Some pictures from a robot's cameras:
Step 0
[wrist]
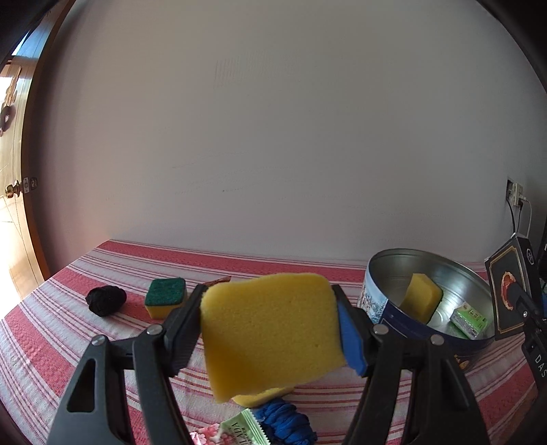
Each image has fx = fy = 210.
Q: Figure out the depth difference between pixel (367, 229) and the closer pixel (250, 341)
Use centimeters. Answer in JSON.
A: {"value_cm": 32.1}
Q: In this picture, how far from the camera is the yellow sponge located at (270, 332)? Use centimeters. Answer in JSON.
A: {"value_cm": 9.0}
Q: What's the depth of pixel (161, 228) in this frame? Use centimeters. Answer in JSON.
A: {"value_cm": 45.1}
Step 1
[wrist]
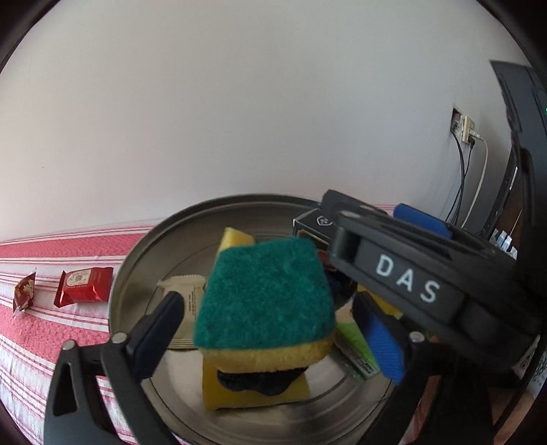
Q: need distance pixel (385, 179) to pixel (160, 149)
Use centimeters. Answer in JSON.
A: {"value_cm": 42.3}
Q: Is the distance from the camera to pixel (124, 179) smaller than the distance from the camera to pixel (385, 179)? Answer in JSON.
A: {"value": true}
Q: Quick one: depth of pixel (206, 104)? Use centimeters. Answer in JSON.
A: {"value_cm": 22.7}
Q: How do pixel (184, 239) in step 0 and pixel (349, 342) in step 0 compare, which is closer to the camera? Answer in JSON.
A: {"value": "pixel (349, 342) in step 0"}
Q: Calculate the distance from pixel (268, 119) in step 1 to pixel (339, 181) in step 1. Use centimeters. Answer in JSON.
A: {"value_cm": 17.5}
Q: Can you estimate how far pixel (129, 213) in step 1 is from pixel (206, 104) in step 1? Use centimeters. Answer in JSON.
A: {"value_cm": 20.9}
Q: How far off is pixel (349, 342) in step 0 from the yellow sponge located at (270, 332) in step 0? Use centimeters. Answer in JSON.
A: {"value_cm": 3.7}
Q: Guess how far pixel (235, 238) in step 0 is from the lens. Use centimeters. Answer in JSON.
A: {"value_cm": 44.3}
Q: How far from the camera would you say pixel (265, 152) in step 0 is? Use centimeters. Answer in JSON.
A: {"value_cm": 37.2}
